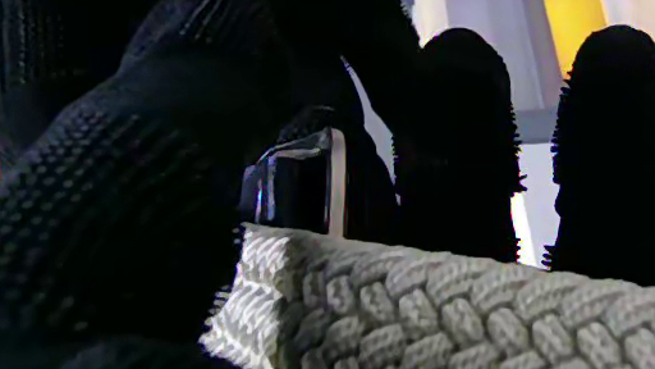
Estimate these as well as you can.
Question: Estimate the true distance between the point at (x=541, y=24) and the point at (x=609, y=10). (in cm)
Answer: 6.3 cm.

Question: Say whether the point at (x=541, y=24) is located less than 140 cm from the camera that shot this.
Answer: Yes.

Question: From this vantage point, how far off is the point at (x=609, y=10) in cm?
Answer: 56.9 cm.

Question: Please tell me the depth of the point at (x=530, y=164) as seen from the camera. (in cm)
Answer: 52.1 cm.

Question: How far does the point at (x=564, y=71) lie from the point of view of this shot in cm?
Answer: 55.4 cm.

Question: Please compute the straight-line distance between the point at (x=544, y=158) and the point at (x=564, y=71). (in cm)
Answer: 8.6 cm.

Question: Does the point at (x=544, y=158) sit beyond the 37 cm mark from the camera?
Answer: Yes.

